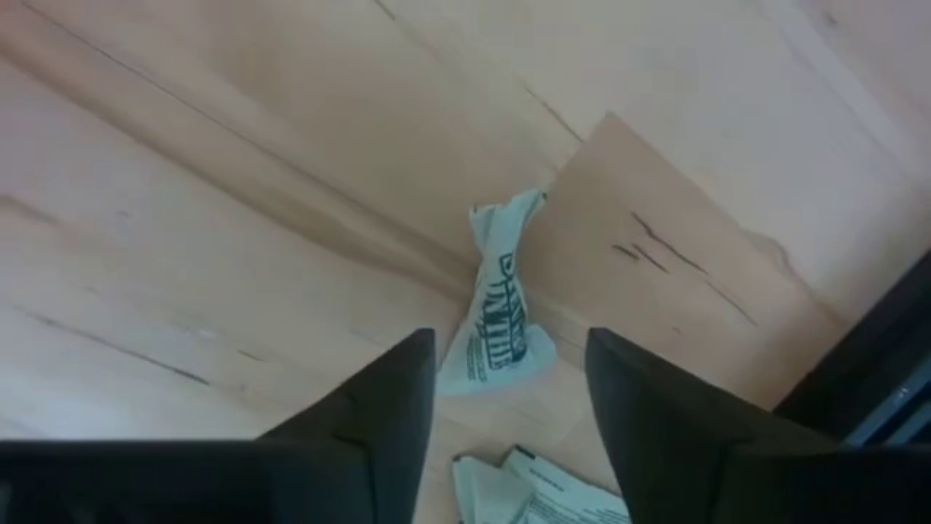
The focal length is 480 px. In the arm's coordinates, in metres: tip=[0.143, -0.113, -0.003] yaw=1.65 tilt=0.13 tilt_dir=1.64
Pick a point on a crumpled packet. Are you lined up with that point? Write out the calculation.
Crumpled packet: pixel (495, 312)
Spot straight below the gripper: (503, 322)
Gap right in the picture: about -0.002 m
Gap up in the picture: about 0.003 m
Picture right, in the arm's axes = (cos(yaw), sin(yaw)) = (cos(1.65), sin(1.65)) = (-0.079, 0.997)
Picture up, in the arm's axes = (-sin(yaw), cos(yaw)) = (-0.997, -0.079)
Move = gap right * picture right + gap up * picture up = -0.002 * (-0.079, 0.997) + 0.003 * (-0.997, -0.079) = (-0.003, -0.002) m
Target = tip + move = (0.143, -0.113) + (-0.003, -0.002) = (0.140, -0.115) m
Distance to move = sqrt((-0.003)^2 + (-0.002)^2) = 0.004 m
Lined up (within 0.02 m)? 0.004 < 0.02, so yes
